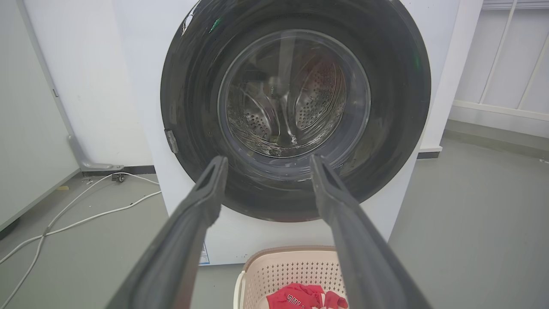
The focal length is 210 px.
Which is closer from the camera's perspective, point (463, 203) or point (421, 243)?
point (421, 243)

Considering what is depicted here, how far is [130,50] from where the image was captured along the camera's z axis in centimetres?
36.5

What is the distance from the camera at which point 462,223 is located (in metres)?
0.768

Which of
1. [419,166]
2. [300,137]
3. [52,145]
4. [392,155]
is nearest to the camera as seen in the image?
[392,155]

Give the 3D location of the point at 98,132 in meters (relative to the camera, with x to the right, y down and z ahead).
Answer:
(-0.850, -0.080, 1.013)

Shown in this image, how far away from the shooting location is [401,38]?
1.074 feet

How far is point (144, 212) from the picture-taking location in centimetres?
87.5

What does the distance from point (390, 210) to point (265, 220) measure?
13.42 inches

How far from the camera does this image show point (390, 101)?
38.7 cm

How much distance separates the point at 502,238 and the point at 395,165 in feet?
2.234

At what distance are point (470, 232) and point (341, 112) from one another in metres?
0.727

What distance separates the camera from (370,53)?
355 millimetres

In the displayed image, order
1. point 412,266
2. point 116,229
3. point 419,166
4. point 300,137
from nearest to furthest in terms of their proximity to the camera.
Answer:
point 300,137, point 412,266, point 116,229, point 419,166

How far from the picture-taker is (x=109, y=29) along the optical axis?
0.820m

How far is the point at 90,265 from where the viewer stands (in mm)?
655

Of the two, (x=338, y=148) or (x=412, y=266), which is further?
(x=412, y=266)

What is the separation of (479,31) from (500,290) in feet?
5.222

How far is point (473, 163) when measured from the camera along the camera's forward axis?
113.5 centimetres

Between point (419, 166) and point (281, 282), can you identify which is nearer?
point (281, 282)

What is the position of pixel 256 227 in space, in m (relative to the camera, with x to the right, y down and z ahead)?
(-0.042, 0.207, 0.556)

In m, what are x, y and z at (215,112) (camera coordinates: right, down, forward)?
(-0.113, -0.073, 0.425)

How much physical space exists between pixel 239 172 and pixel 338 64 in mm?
299

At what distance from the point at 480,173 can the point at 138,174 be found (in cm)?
180.1
